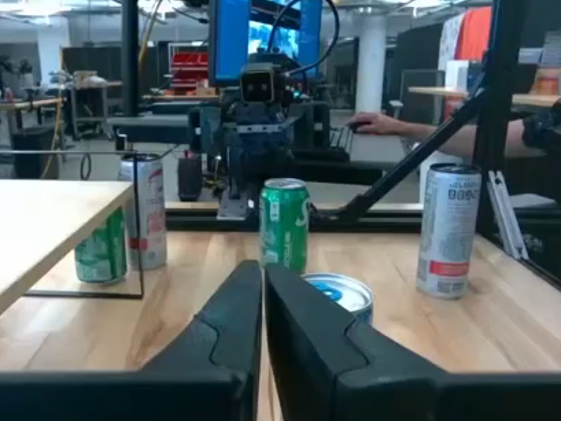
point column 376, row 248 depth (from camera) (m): 0.717
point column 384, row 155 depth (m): 1.162
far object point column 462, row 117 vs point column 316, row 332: point column 462, row 117
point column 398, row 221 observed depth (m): 0.796
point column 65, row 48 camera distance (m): 4.570
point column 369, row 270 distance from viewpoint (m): 0.636
